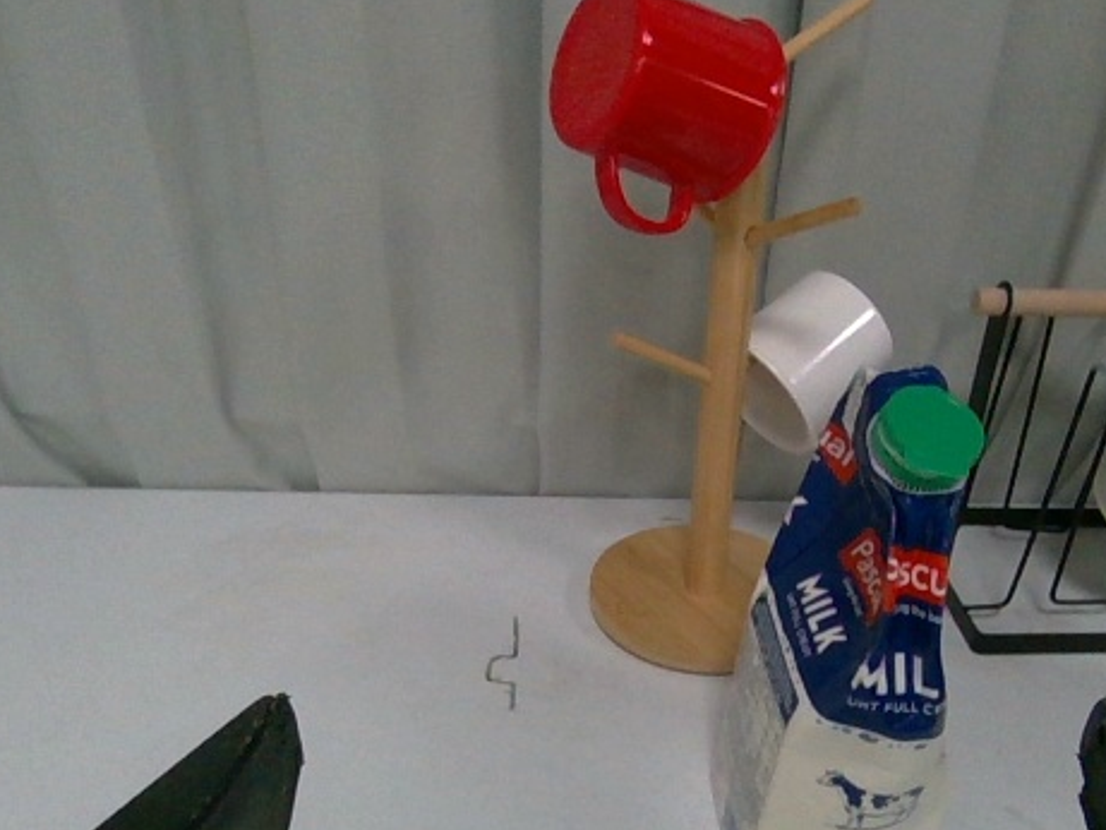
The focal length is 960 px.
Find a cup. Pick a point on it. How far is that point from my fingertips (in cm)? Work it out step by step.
Where the fingertips would meet: pixel (669, 706), depth: about 10.2 cm
Cup: pixel (668, 87), depth: about 34.9 cm
Ahead = object depth - fingertip depth = 34.9 - 10.2 = 24.7 cm
Right of the fingertips: about 2.2 cm
Down from the fingertips: about -17.4 cm
Straight-line distance = sqrt(ahead^2 + right^2 + down^2) = sqrt(24.7^2 + 2.2^2 + (-17.4)^2) = 30.3 cm
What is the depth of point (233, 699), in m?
0.47
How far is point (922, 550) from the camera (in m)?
0.28
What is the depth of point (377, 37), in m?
0.46
